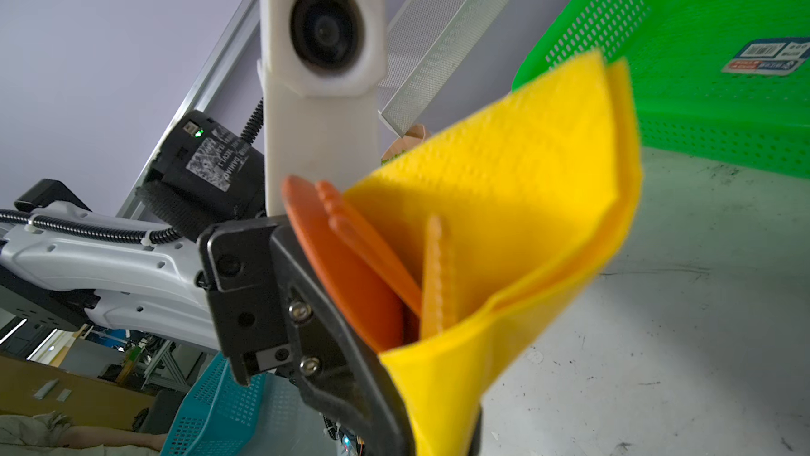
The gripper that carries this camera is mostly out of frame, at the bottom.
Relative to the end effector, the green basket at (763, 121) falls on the right.
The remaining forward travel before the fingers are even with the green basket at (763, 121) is 12.2 cm.
